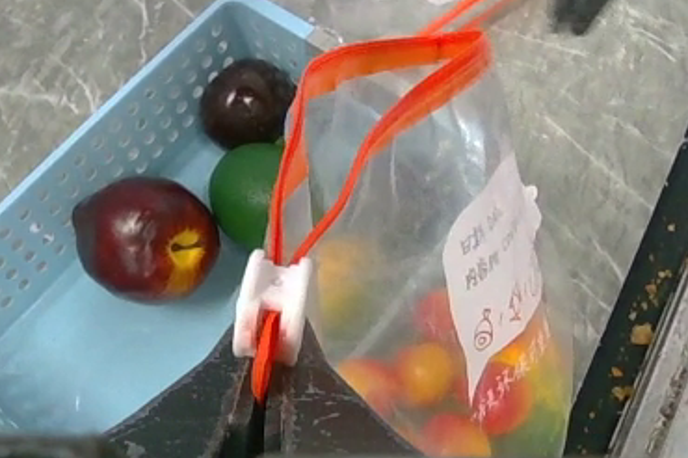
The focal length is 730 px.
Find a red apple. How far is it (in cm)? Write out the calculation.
Pixel: (149, 244)
Endpoints: (77, 239), (218, 239)
Apparent size = 218 − 77 = 141 px
True size ≈ 8.1 cm
Depth = focal length × true size / apparent size = 730 × 8.1 / 141 = 41.9 cm
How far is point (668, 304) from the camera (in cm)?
44.1
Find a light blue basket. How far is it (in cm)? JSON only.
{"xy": [4, 341], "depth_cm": 45.4}
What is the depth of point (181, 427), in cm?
9.1
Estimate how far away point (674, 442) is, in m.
0.395
